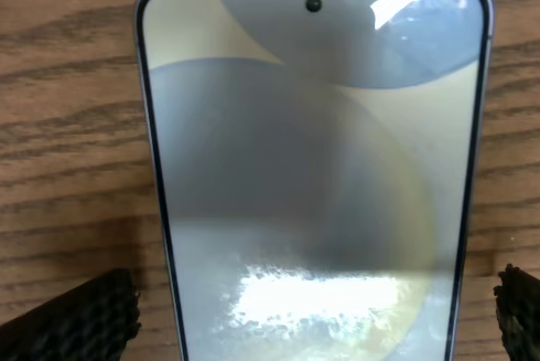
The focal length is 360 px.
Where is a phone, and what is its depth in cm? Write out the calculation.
Position in the image: (313, 73)
Edge pixels: (154, 167), (473, 167)
Span in the image = 473 − 154 = 319 px
True span ≈ 8.1 cm
Depth = focal length × true span ÷ span in the image = 360 × 8.1 ÷ 319 = 9.1 cm
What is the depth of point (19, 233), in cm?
9.5
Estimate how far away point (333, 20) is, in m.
0.080
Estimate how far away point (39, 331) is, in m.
0.064
